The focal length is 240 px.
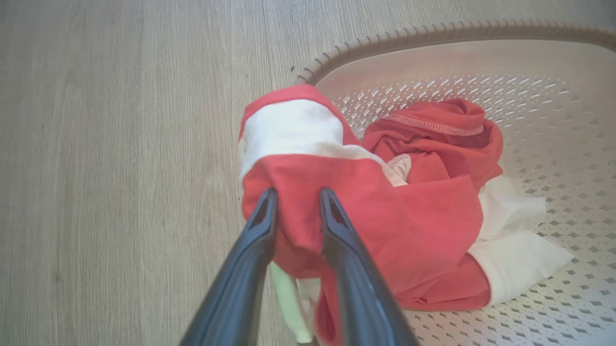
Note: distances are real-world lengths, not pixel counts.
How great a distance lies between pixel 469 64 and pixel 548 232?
20.0 cm

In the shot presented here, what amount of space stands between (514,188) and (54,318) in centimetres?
59.6

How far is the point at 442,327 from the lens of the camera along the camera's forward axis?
7.80 inches

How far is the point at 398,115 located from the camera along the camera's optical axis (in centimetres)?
20.1

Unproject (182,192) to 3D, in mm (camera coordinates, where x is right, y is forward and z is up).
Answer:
(-163, 308, -36)

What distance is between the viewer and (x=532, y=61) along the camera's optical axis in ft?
0.589

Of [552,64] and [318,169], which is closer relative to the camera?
[318,169]

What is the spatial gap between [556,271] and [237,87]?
1.398ft

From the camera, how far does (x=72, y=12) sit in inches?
14.82

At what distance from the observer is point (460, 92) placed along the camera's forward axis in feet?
0.674

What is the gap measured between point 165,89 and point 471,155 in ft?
1.275

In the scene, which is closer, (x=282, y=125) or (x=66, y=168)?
(x=282, y=125)

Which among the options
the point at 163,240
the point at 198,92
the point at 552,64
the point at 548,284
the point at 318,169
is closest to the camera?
the point at 318,169

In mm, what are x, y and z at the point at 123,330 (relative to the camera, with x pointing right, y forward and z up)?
(-223, 276, -203)

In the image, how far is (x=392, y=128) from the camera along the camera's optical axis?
20.5 centimetres

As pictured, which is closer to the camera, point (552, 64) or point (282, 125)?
point (282, 125)

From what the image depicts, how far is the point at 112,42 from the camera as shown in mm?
361

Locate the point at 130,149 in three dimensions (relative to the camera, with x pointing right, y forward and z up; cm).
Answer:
(-24.6, 32.4, 2.3)

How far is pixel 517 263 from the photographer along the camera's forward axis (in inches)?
8.60

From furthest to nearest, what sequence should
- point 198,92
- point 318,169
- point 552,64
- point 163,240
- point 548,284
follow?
point 198,92, point 163,240, point 548,284, point 552,64, point 318,169

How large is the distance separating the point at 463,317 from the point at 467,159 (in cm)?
14.4

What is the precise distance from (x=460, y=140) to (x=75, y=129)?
0.491 metres

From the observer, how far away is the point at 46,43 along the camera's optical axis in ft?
1.199
